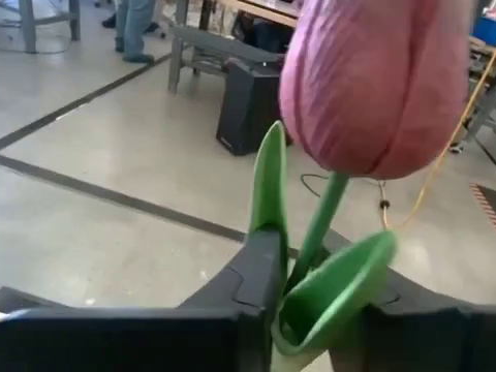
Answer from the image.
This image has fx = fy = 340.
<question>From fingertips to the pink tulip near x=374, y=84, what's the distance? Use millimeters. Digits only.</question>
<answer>59</answer>
